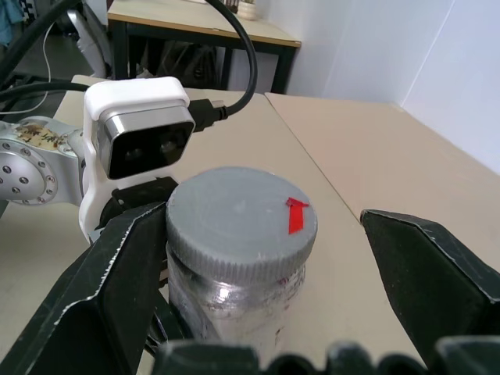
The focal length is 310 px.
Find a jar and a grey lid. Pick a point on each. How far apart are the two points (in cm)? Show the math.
Jar: at (237, 259), depth: about 8.1 cm
Grey lid: at (228, 215), depth: about 9.4 cm
Gap across the image: about 1.1 cm
Depth gap = 9.4 - 8.1 = 1.3 cm
Total distance = sqrt(gap across the image^2 + depth gap^2) = sqrt(1.1^2 + 1.3^2) = 1.7 cm
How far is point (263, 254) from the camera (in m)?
0.08
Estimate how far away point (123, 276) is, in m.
0.06
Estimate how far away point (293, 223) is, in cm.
9.4
